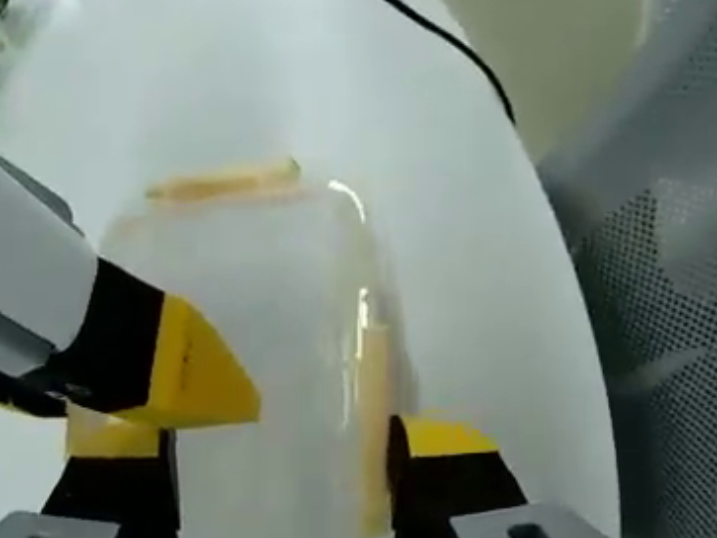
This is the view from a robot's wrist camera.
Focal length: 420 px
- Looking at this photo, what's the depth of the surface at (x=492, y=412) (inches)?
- 7.0 in
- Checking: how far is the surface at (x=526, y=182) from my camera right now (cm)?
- 20.4 cm
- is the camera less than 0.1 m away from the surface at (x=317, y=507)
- nope
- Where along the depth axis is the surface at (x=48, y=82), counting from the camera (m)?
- 0.315 m
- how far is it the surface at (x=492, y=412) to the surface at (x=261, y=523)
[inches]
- 4.7 in
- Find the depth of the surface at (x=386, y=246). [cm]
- 20.7 cm
